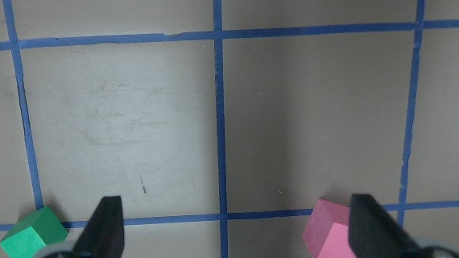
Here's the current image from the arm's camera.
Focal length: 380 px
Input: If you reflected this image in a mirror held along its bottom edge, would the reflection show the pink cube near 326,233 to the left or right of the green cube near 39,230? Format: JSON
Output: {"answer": "right"}
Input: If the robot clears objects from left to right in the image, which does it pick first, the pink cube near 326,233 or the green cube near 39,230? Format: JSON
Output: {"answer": "the green cube"}
